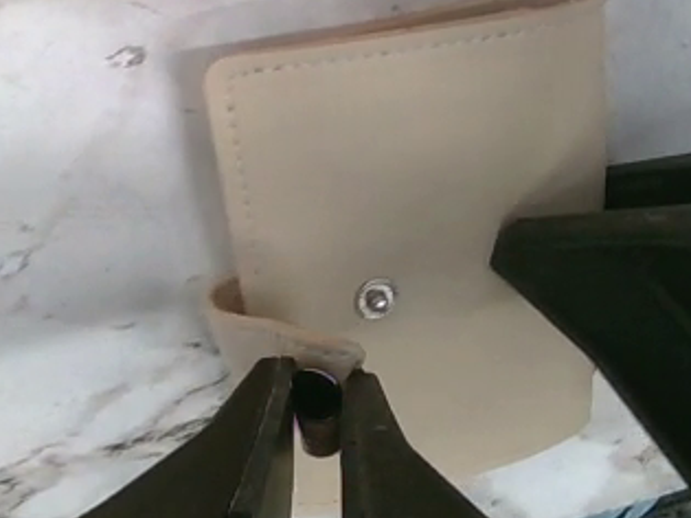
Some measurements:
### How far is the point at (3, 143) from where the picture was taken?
approximately 15 centimetres

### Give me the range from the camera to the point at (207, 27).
approximately 15 centimetres

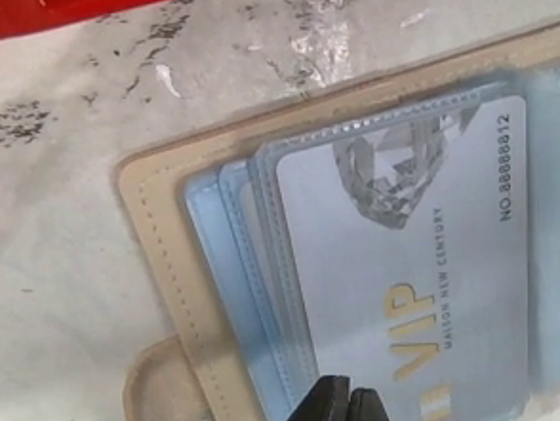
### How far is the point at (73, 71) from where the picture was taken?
approximately 14 centimetres

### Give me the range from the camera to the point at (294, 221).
approximately 15 centimetres

